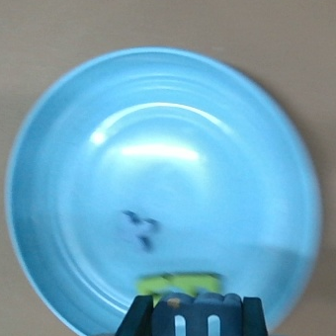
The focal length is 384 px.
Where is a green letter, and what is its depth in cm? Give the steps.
Pixel: (182, 285)
Edge pixels: (137, 292), (221, 279)
Size in pixels = sqrt((221 - 137)^2 + (292 - 279)^2) = 85 px
Actual size ≈ 5.9 cm
Distance from the camera = focal length * actual size / size in pixels = 384 * 5.9 / 85 = 26.7 cm
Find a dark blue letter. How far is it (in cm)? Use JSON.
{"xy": [199, 309], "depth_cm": 14.8}
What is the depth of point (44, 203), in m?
0.26
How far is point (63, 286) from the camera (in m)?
0.26
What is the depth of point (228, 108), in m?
0.23
